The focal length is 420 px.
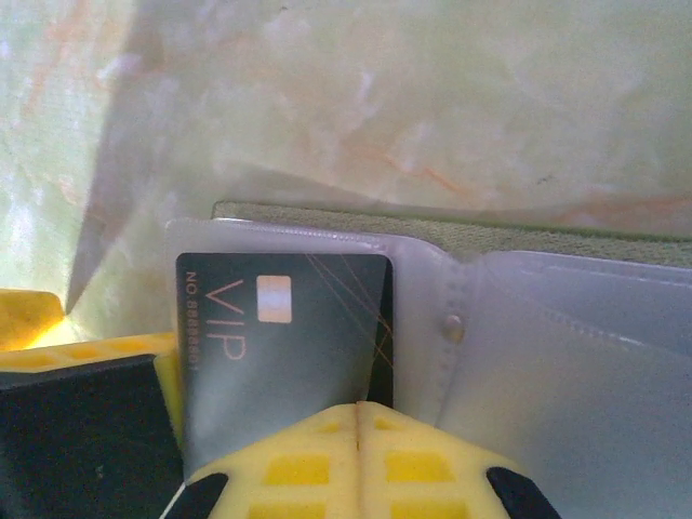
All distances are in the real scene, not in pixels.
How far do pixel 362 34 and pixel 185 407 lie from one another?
4.03 inches

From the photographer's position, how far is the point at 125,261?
6.40 inches

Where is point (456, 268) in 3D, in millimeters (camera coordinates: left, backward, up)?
(-23, -91, -2)

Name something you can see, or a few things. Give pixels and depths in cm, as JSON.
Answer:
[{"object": "dark VIP card", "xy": [281, 346], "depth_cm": 9.9}]

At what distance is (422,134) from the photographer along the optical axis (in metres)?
0.095

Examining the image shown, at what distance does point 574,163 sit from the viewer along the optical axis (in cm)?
7.9

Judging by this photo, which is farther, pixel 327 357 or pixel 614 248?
pixel 327 357

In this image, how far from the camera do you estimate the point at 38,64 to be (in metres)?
0.193

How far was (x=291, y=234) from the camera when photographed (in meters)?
0.110

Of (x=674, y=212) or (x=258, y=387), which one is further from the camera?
(x=258, y=387)

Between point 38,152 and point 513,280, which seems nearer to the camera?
point 513,280

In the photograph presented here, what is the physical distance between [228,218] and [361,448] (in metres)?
0.084

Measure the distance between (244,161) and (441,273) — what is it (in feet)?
0.226

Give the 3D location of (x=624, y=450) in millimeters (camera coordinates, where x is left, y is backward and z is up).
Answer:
(-51, -76, -35)

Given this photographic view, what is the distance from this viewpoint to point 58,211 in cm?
19.0

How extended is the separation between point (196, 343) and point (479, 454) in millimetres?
69

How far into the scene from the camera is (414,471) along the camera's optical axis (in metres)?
0.067

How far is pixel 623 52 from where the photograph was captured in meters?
0.074
